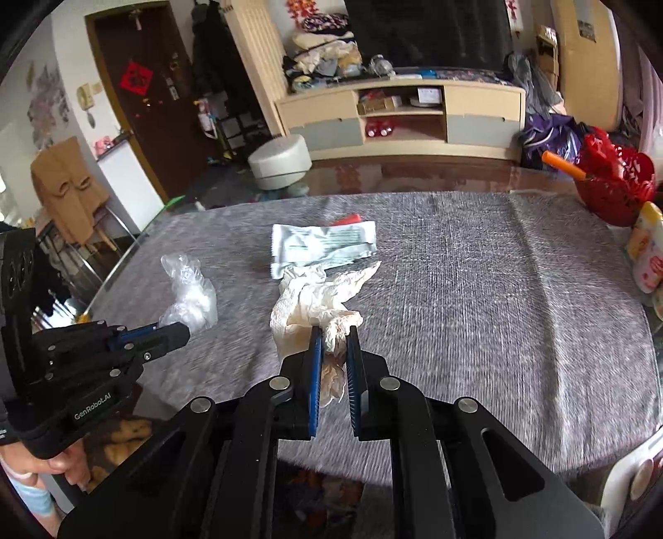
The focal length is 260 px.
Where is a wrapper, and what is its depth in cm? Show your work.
Position in the image: (323, 245)
Endpoints: (271, 251), (377, 247)
Size in pixels = √((377 − 271)² + (251 − 247)²) = 106 px
True size ≈ 13.2 cm
Depth = focal length × true size ÷ size in pixels = 260 × 13.2 ÷ 106 = 32.4 cm
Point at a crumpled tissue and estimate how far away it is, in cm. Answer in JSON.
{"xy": [319, 299], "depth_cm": 13.6}
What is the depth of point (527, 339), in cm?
19.2
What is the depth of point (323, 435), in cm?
18.8
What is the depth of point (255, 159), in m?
1.22
